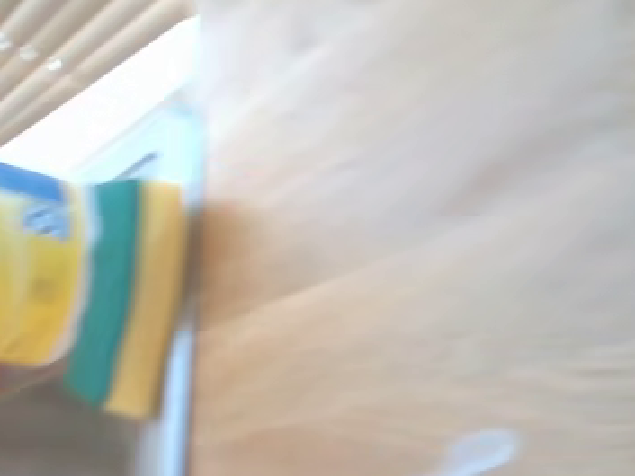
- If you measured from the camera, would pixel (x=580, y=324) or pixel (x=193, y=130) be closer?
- pixel (x=580, y=324)
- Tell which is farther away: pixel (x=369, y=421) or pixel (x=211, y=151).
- pixel (x=211, y=151)
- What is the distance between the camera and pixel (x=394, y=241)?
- 378 mm
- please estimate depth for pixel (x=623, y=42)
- 316 mm
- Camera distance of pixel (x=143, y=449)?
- 477 mm
